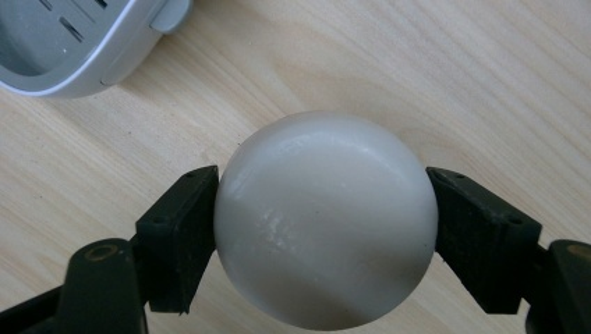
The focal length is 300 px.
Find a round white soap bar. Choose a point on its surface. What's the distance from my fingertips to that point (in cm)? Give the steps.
Where the fingertips would meet: pixel (318, 184), depth ≈ 11.2 cm
Round white soap bar: pixel (325, 223), depth ≈ 7.9 cm
Ahead = object depth − fingertip depth = 7.9 − 11.2 = -3.3 cm
Right of the fingertips ≈ -0.1 cm
Down from the fingertips ≈ 0.8 cm
Total distance = √(ahead² + right² + down²) = √((-3.3)² + (-0.1)² + 0.8²) = 3.4 cm
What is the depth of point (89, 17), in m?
0.122
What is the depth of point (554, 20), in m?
0.147
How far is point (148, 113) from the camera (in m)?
0.162
